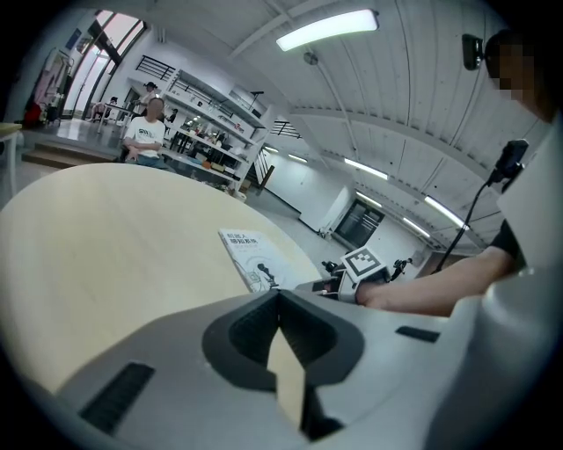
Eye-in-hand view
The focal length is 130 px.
Operator: Quick one: pixel x=326, y=107 nearer the lens than the book at x=254, y=262?
A: Yes
B: No
Robot: B: No
Operator: Tell me the distance from the camera to pixel x=172, y=306.
A: 0.22 metres
B: 0.32 metres
C: 0.15 metres
Robot: C: 0.15 metres
Operator: How far apart, point to point, are the book at x=254, y=262 and pixel x=326, y=107?
A: 4.73 metres
B: 3.16 metres
Robot: B: 3.16 metres
Operator: From where the camera stands, is pixel x=234, y=135 or pixel x=371, y=194 closer?
A: pixel x=234, y=135
B: pixel x=371, y=194
Robot: A: pixel x=234, y=135
Operator: depth of pixel x=318, y=203
A: 2.30 metres
B: 4.98 metres
Robot: B: 4.98 metres
Operator: What's the camera's distance to pixel x=226, y=127?
A: 1.91 metres
B: 2.86 metres
C: 4.28 metres
D: 6.42 metres
Robot: A: 1.91 metres
